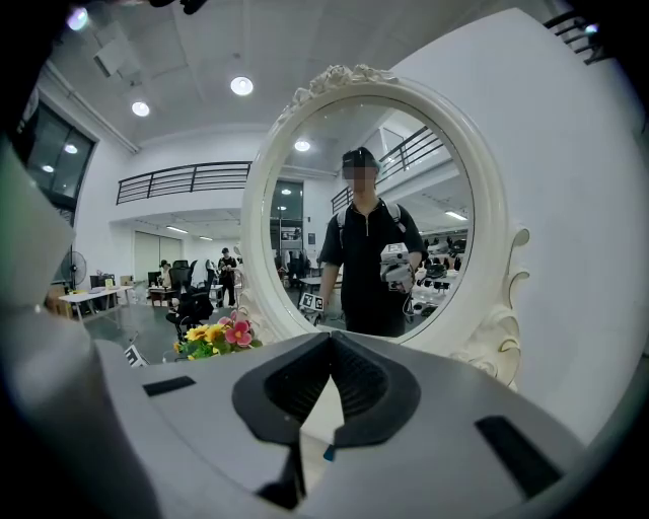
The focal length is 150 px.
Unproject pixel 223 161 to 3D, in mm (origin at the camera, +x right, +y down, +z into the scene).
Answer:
(-2737, -2543, 3164)

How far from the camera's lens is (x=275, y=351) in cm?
7.5

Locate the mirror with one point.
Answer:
(487, 234)

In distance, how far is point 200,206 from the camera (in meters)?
3.097

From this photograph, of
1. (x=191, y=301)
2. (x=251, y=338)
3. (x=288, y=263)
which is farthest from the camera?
(x=288, y=263)

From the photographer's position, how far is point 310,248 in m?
4.870

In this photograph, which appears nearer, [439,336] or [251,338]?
[439,336]

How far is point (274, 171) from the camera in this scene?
1.230ft

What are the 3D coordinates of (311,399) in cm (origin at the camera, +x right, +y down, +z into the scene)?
(-1.1, 9.2, 7.9)

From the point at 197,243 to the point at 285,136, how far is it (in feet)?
19.447

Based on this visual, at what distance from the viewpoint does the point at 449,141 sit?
0.182 meters

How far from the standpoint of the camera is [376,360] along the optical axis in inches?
2.62

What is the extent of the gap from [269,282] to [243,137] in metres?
4.996

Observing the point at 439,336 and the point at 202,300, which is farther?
the point at 202,300

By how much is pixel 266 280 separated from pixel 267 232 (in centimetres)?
12.8

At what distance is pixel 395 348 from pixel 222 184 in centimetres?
458.1

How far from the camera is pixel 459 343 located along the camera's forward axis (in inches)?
6.74

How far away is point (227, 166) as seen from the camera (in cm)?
319.9
